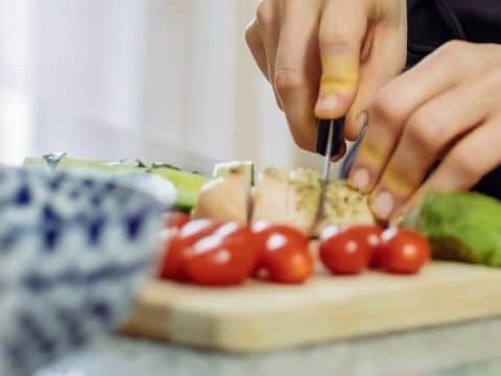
1. Width of the sliced chicken breast near (287,197) greater than 0.024 m? Write 1 for yes and 0 for no.
1
2. Depth estimate for the red cherry tomato near (222,257), please.
1.13 m
3. I'm curious how wide the red cherry tomato near (222,257) is.
0.03 m
4. Estimate the true distance between the kitchen knife near (329,142) and the sliced chicken breast near (287,197).
0.11 m
